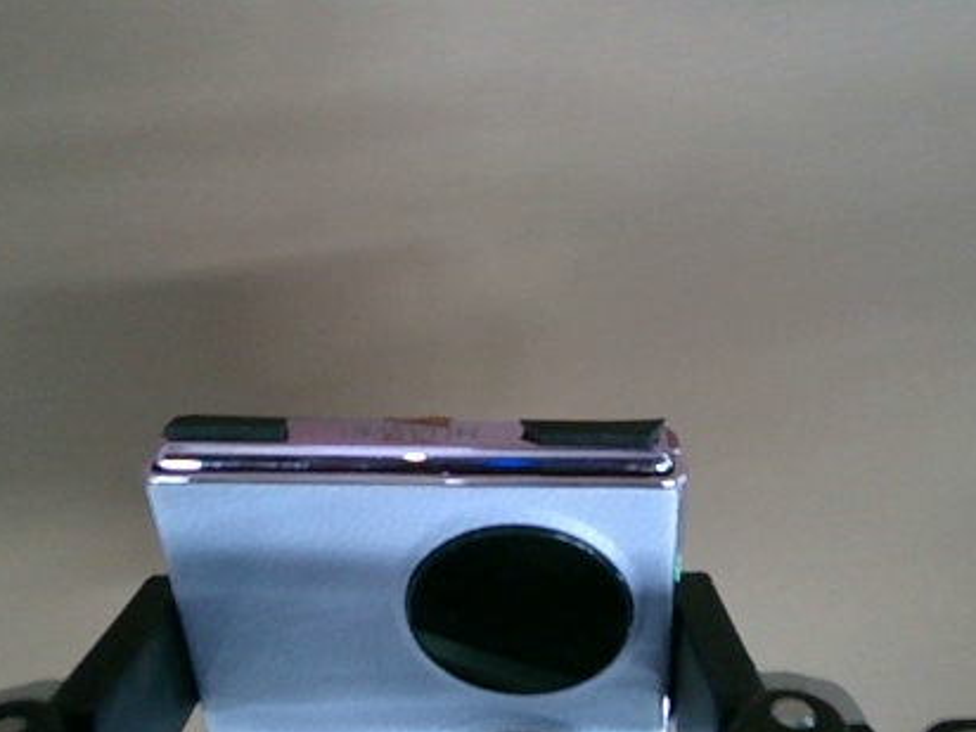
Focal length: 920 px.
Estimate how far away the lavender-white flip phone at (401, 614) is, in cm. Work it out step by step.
Actual span ≈ 7.1 cm
Endpoints: (183, 614), (671, 614)
Apparent span = 671 - 183 = 488 px
Depth = focal length * actual span / apparent span = 920 * 7.1 / 488 = 13.4 cm
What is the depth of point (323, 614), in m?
0.133
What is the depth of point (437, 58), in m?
0.227
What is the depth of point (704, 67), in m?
0.244
